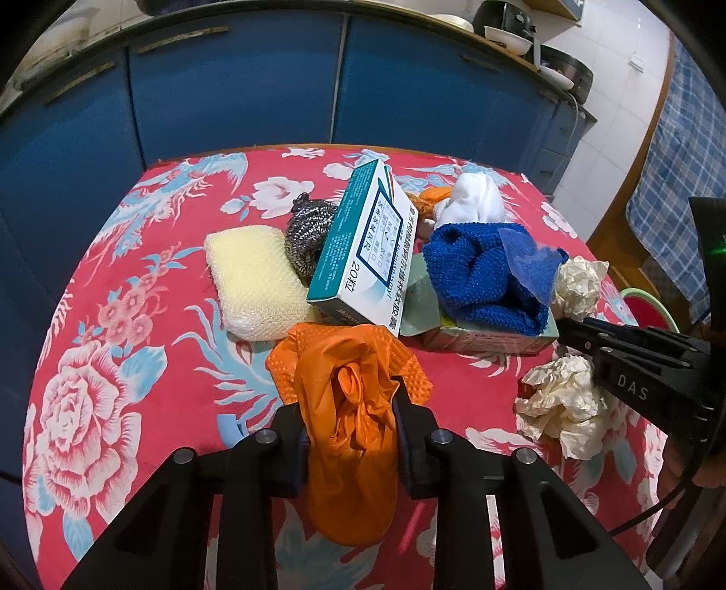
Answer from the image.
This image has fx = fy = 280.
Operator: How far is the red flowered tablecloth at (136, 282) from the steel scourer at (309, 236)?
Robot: 5.3 inches
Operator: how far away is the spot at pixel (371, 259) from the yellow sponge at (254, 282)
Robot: 2.4 inches
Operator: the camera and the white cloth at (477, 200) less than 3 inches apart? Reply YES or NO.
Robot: NO
